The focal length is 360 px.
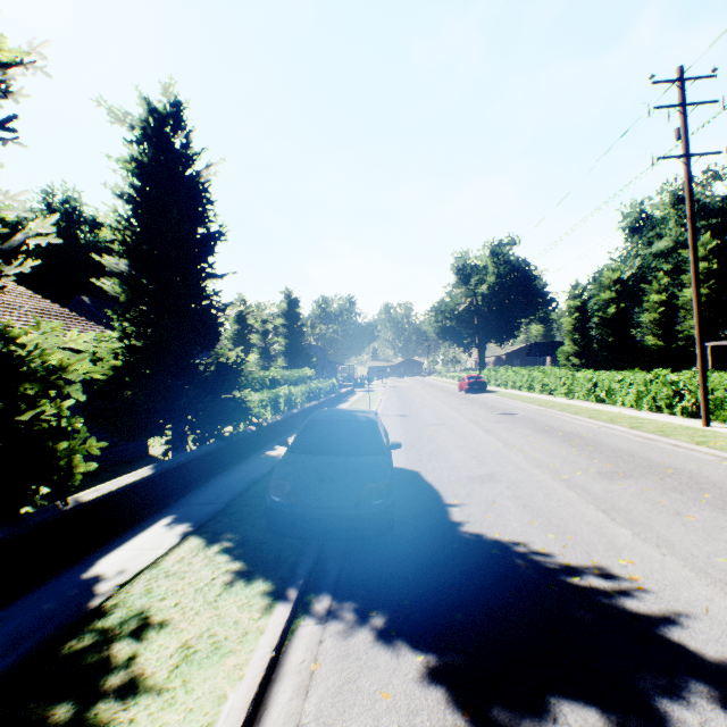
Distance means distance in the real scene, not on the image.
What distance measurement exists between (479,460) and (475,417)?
8.32 m

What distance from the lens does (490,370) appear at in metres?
43.6

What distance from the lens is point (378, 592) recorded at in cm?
405

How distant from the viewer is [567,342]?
44969 mm

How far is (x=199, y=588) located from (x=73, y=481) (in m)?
2.25

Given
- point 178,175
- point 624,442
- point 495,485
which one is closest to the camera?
point 495,485

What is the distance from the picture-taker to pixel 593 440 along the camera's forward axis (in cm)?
1118

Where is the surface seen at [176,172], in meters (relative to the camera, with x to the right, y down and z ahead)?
(-5.04, -5.17, 9.81)

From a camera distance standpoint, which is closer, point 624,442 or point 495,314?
point 624,442

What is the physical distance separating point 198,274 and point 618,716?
434 inches

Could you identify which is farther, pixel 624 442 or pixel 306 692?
pixel 624 442

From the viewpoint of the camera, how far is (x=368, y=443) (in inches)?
247

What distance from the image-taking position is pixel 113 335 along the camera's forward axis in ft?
30.1

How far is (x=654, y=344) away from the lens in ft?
144

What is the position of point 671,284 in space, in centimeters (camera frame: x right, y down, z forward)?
(4627, -1184, 5453)

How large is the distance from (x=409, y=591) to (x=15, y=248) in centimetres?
688

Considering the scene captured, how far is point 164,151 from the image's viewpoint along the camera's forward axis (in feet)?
33.6

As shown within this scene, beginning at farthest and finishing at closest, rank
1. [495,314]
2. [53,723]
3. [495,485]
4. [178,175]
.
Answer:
[495,314] → [178,175] → [495,485] → [53,723]

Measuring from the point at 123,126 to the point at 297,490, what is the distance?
11.3m

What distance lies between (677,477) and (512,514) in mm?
4129

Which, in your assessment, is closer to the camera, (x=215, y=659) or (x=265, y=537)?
(x=215, y=659)

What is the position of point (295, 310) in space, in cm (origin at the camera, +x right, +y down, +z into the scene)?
(-1063, -831, 5716)

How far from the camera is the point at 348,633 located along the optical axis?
136 inches
